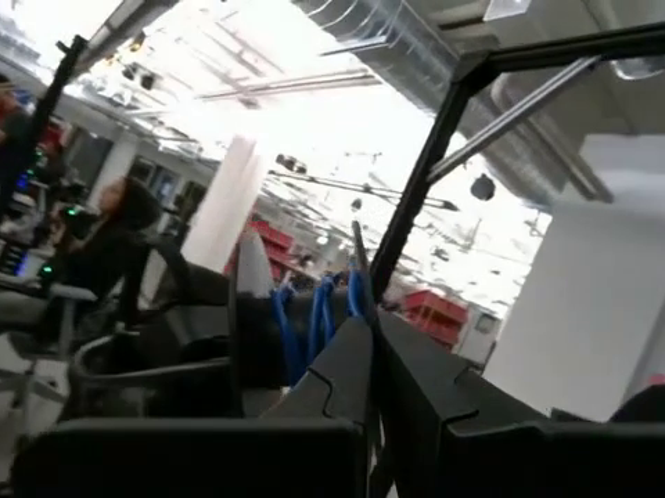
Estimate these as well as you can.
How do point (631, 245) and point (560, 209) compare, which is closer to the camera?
point (631, 245)
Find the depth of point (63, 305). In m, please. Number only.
1.98
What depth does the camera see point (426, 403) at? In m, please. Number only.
0.07
